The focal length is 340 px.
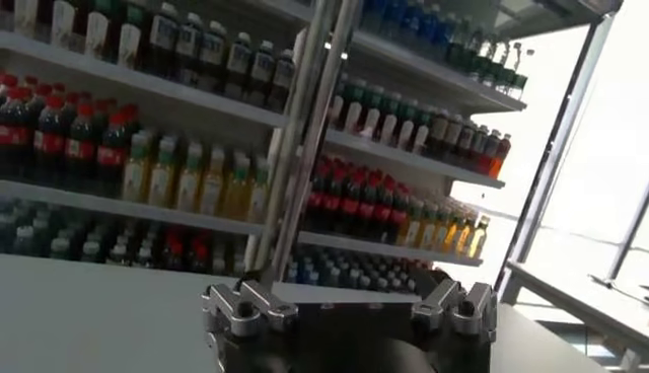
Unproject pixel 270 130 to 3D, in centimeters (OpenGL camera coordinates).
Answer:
(-22.8, 25.8, -140.2)

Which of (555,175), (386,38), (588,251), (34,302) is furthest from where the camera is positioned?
(588,251)

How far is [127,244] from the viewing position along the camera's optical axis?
40.20 inches

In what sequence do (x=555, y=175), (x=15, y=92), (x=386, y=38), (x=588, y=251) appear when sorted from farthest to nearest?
(x=588, y=251)
(x=555, y=175)
(x=386, y=38)
(x=15, y=92)

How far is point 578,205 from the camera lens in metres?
2.628

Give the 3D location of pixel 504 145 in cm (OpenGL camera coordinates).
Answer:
(76.0, 19.7, -140.6)

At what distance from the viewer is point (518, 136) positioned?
2.014 meters

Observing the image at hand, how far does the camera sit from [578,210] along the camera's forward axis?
2.639 metres

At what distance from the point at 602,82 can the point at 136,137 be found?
3029mm

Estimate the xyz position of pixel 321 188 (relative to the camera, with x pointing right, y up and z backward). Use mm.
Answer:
(-9, 14, -1147)

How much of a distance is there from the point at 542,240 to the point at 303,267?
220.9 centimetres

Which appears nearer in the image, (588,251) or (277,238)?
(277,238)

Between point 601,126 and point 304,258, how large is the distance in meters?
2.603

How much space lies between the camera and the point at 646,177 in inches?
110.39

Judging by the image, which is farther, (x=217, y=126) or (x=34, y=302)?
(x=217, y=126)

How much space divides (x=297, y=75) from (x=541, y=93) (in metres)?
1.669

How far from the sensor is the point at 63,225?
101.6 centimetres

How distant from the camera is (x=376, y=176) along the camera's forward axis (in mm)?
1347

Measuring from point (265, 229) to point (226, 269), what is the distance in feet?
0.618

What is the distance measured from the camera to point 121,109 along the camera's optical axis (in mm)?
1032

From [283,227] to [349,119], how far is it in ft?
1.451

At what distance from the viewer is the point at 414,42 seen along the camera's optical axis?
122.9cm

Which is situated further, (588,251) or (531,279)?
(588,251)
